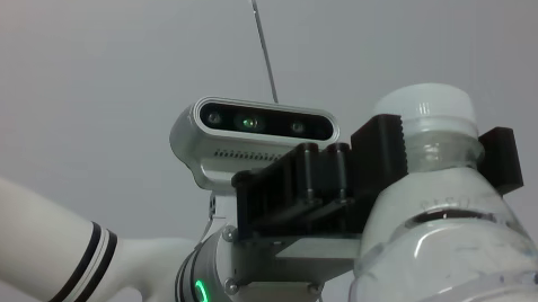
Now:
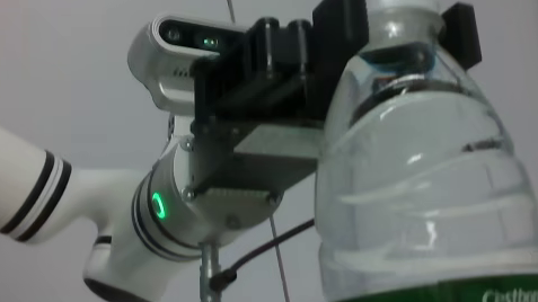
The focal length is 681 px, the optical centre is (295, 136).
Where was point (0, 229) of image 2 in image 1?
[48, 301]
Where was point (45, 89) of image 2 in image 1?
[90, 150]
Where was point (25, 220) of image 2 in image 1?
[72, 292]
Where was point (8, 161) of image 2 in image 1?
[57, 235]
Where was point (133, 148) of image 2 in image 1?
[175, 204]
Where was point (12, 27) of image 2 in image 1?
[58, 92]
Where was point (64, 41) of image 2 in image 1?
[108, 103]
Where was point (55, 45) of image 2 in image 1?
[99, 107]
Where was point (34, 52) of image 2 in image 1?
[79, 115]
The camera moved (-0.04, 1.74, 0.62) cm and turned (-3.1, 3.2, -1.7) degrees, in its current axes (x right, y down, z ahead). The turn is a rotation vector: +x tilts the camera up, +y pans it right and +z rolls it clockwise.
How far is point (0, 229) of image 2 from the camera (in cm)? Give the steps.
In image 1: (48, 301)
Lens distortion: small
With the camera's turn undone = (48, 301) rotated by (3.1, -3.2, 1.7) degrees = (3, 258)
Disparity in y = 258 - 229 = 29 px
Pixels from centre = 258 - 136 = 122 px
Depth = (focal length · move down - pixels from centre · move ahead) / disparity = (681 · 1.74 - 122 · 0.62) / 29 = (1184.94 - 75.64) / 29 = 1109.3 / 29 = 38.3 cm
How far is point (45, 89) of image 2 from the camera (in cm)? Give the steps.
In image 1: (90, 150)
Lens distortion: small
With the camera's turn undone = (90, 150) rotated by (3.1, -3.2, 1.7) degrees = (48, 106)
Disparity in y = 106 - 89 = 17 px
Pixels from centre = 106 - 136 = -30 px
Depth = (focal length · move down - pixels from centre · move ahead) / disparity = (681 · 1.74 - (-30) · 0.62) / 17 = (1184.94 - (-18.6)) / 17 = 1203.54 / 17 = 70.8 cm
